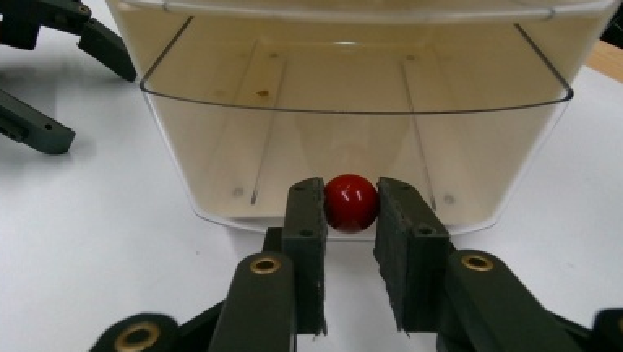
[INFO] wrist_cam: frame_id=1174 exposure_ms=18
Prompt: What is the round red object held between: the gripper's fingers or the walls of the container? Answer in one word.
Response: Fingers

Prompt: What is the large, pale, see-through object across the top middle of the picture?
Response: A plastic container

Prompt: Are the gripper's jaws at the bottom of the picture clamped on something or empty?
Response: Clamped on something

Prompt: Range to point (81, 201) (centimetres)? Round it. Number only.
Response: 18

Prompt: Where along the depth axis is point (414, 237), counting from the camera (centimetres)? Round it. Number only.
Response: 7

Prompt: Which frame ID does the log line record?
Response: The log line records frame ID 1174.

